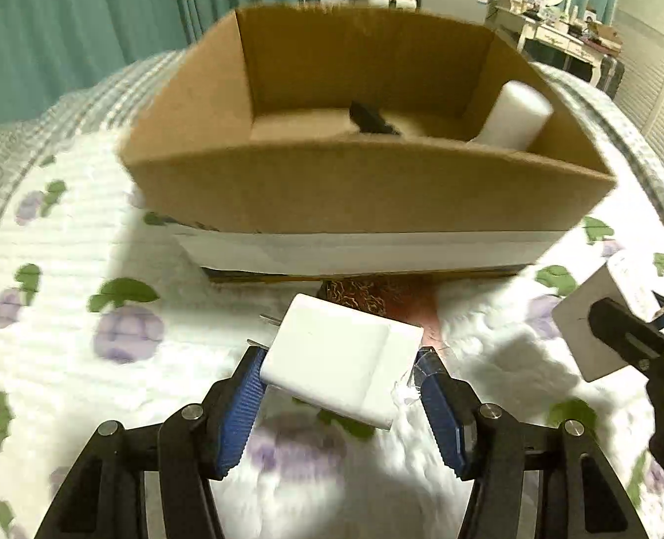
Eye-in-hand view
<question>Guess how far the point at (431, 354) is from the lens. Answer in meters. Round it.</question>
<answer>0.10 metres</answer>
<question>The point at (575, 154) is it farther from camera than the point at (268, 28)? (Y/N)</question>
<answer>N</answer>
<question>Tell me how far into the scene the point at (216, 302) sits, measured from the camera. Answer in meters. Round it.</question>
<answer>0.17 metres</answer>
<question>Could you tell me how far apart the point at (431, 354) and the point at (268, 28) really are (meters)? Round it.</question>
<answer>0.25 metres</answer>
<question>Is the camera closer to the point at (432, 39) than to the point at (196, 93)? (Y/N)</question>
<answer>N</answer>
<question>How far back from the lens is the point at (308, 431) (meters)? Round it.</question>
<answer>0.13 metres</answer>
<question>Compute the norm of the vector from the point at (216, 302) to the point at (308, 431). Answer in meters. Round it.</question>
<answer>0.09 metres</answer>
